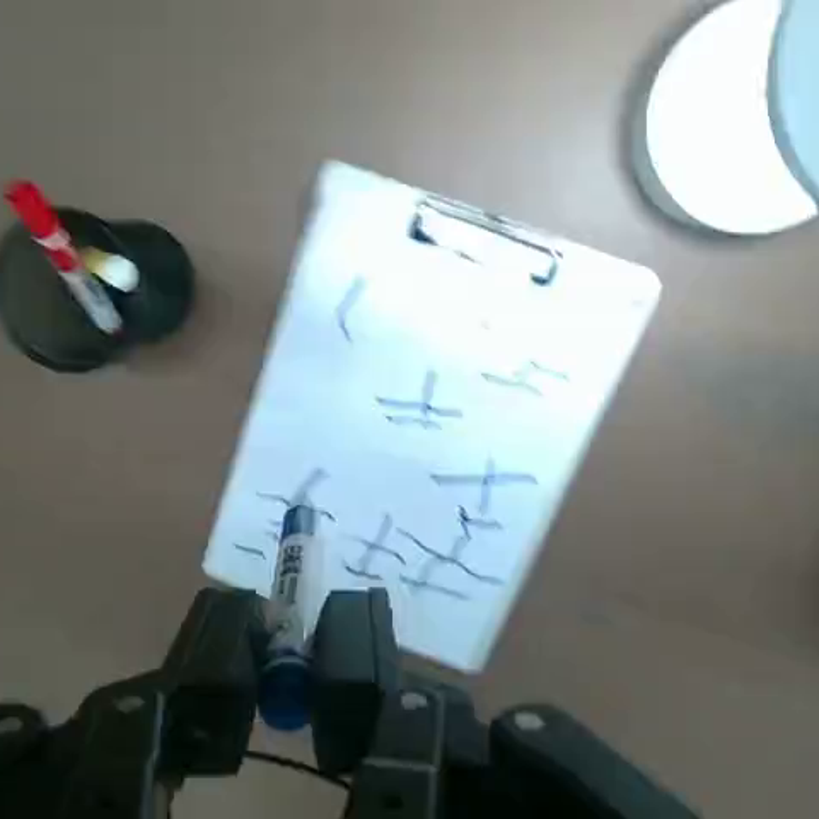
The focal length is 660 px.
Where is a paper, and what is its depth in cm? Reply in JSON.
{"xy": [435, 391], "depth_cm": 44.6}
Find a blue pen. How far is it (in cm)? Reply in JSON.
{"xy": [284, 681], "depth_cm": 12.5}
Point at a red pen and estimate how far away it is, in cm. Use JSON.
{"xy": [26, 197], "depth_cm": 32.1}
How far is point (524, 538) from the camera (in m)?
0.47
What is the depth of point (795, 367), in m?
0.41
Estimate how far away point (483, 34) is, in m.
0.39
